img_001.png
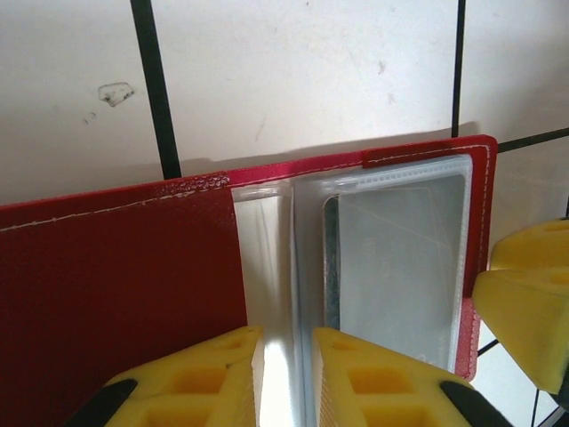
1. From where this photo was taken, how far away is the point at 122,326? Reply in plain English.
The point at 122,326 sits about 7.4 cm away.
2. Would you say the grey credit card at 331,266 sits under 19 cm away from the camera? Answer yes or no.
yes
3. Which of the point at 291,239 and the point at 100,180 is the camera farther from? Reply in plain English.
The point at 291,239 is farther.
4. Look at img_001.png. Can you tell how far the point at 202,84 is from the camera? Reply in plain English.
The camera is 7.8 cm from the point at 202,84.
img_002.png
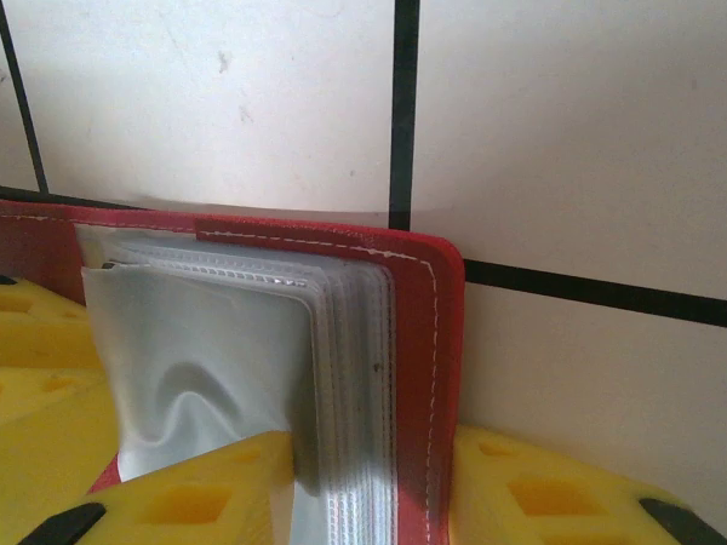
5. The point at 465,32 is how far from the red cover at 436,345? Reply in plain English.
I'd say 4.8 cm.
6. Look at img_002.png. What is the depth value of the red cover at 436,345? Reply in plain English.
Depth: 7.9 cm.
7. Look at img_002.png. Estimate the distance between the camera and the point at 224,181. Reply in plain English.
Depth: 9.6 cm.
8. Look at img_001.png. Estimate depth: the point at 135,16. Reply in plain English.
Around 6.9 cm.
